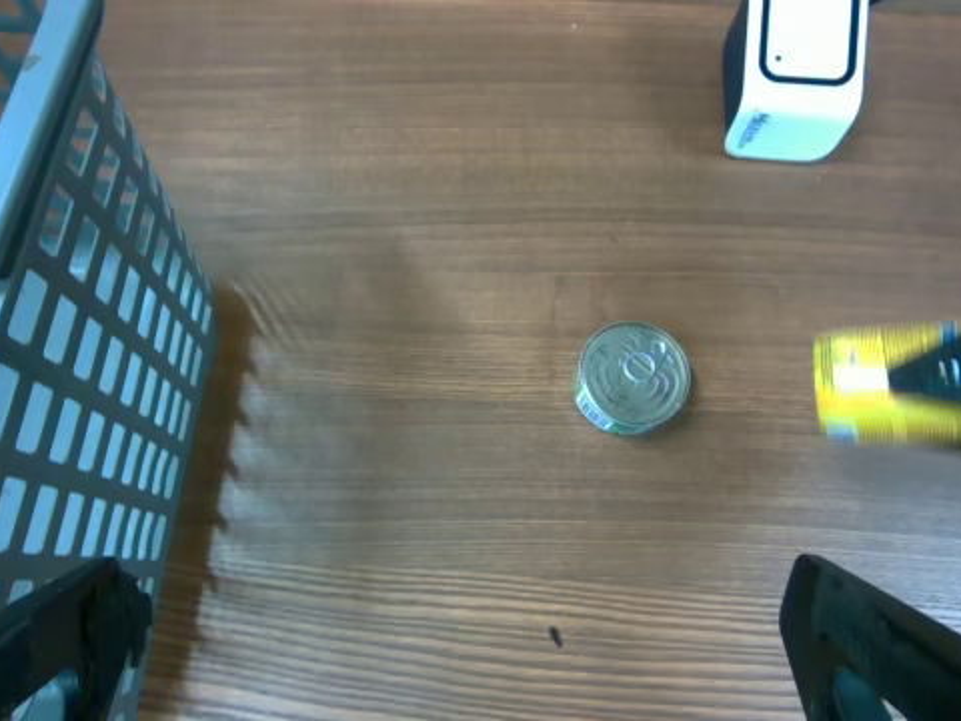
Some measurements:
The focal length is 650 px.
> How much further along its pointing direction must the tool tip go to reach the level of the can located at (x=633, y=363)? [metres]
The can located at (x=633, y=363) is 0.327 metres ahead.
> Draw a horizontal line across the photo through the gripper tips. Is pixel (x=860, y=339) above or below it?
Pixel (x=860, y=339) appears above the gripper tips in the photo.
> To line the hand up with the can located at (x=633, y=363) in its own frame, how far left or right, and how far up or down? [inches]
Move the gripper 4.7 inches right and 4.9 inches down.
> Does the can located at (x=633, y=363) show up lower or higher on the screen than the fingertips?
The can located at (x=633, y=363) is higher in the photo.
